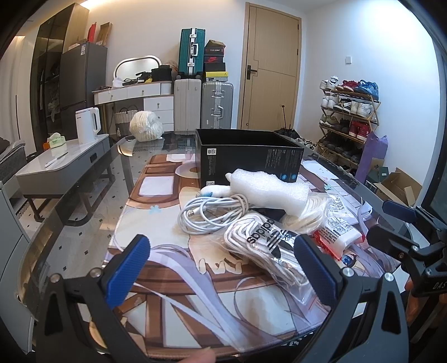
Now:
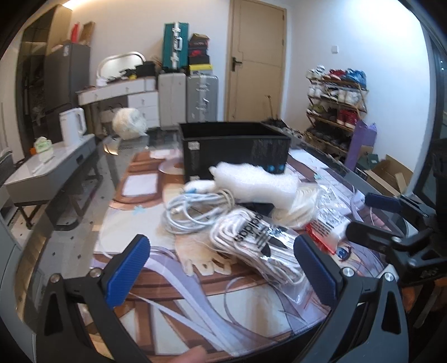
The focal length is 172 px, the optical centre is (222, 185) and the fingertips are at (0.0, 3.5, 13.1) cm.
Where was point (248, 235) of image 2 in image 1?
[260, 238]
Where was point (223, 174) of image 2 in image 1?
[239, 180]
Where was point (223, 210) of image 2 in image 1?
[237, 214]
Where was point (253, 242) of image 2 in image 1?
[264, 244]
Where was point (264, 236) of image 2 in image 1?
[275, 239]
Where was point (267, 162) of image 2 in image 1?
[280, 171]
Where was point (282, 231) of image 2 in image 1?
[292, 236]
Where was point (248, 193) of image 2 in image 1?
[262, 199]
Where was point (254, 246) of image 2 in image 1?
[265, 248]
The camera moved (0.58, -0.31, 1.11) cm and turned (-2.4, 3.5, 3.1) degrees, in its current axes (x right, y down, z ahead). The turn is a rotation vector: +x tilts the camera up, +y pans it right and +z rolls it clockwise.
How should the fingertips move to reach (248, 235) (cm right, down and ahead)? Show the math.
Same point in image 1: (260, 238)
Lens distortion: small
Corrected for the turn = (260, 238) rotated by (2.4, -3.5, -3.1) degrees = (251, 228)
Disparity in y = 228 − 235 = -7 px, too small to triangulate
Estimated depth ≈ 14.5 cm
Right of the camera ≈ 2.3 cm
Down from the camera ≈ 4.4 cm
Offset = (right, down, depth) − fingertips = (2.3, 4.4, 14.5) − (0.0, 3.5, 13.1) = (2.3, 0.9, 1.4) cm
Is that point where the fingertips would close? maybe
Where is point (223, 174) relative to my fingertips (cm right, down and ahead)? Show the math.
Same point in image 1: (239, 180)
Lens distortion: small
Corrected for the turn = (239, 180) rotated by (2.4, -3.5, -3.1) degrees = (228, 172)
Disparity in x = 228 − 223 = 5 px, too small to triangulate
Estimated depth ≈ 18.4 cm
Right of the camera = (x − centre x) × depth / focal length = (223 − 222) × 18.4 / 172 = 0.1 cm
Down from the camera = (y − centre y) × depth / focal length = (174 − 185) × 18.4 / 172 = -1.2 cm
Offset = (right, down, depth) − fingertips = (0.1, -1.2, 18.4) − (0.0, 3.5, 13.1) = (0.1, -4.7, 5.3) cm
Is that point where the fingertips would close? no
